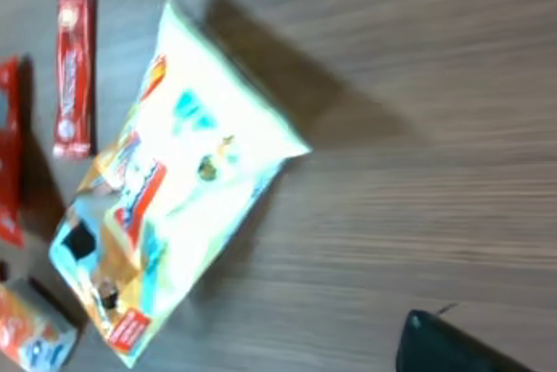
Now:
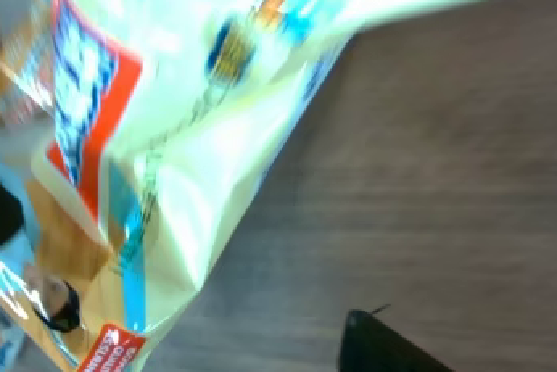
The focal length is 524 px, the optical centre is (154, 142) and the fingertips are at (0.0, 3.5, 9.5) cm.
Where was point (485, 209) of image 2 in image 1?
[343, 272]
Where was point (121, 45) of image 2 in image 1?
[159, 159]
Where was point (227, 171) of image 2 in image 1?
[207, 230]
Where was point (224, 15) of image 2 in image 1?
[206, 151]
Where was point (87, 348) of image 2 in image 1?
[118, 319]
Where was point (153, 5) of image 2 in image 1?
[176, 142]
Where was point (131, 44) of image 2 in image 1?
[163, 159]
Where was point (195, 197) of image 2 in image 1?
[189, 242]
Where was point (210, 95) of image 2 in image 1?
[198, 188]
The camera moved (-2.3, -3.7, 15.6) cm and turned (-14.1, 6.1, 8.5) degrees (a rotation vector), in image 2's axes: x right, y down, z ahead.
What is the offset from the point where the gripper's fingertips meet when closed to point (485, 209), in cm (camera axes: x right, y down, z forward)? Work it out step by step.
Same point in image 1: (343, 272)
Lens distortion: small
With the camera's turn undone = (343, 272) rotated by (14.1, -6.1, -8.5) degrees = (285, 115)
Disparity in x = 285 - 485 = -200 px
Pixels from centre = 285 - 154 = 131 px
Depth = (focal length · move right - pixels from centre · move ahead) / disparity = (524 · (-2.3) - 131 · 15.6) / (-200) = (-1205.2 - 2043.6) / (-200) = -3248.8 / (-200) = 16.2 cm
Right of the camera ≈ 10.4 cm
Down from the camera ≈ 2.1 cm
From the fingertips = (right, down, depth) - fingertips = (10.4, 2.1, 16.2) - (0.0, 3.5, 9.5) = (10.4, -1.4, 6.7) cm
Is that point where the fingertips would close? no
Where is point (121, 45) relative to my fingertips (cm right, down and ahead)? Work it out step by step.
Same point in image 1: (159, 159)
Lens distortion: small, but the parallax is too slight for a reliable depth
Depth by eye ≈ 13.7 cm
Right of the camera = (x - centre x) · depth / focal length = (121 - 154) · 13.7 / 524 = -0.9 cm
Down from the camera = (y - centre y) · depth / focal length = (45 - 142) · 13.7 / 524 = -2.5 cm
From the fingertips = (right, down, depth) - fingertips = (-0.9, -2.5, 13.7) - (0.0, 3.5, 9.5) = (-0.9, -6.0, 4.2) cm
Is that point where the fingertips would close? no
